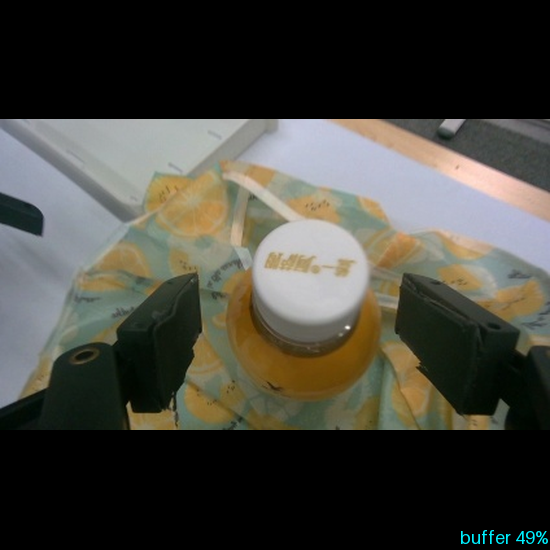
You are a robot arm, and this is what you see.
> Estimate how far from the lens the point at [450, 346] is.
approximately 72 millimetres
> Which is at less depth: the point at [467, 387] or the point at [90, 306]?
the point at [467, 387]
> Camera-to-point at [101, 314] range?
approximately 178 millimetres
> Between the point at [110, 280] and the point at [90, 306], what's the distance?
approximately 23 millimetres
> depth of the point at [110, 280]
approximately 198 millimetres
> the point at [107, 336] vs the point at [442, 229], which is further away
the point at [442, 229]
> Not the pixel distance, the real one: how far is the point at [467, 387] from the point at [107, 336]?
approximately 194 millimetres
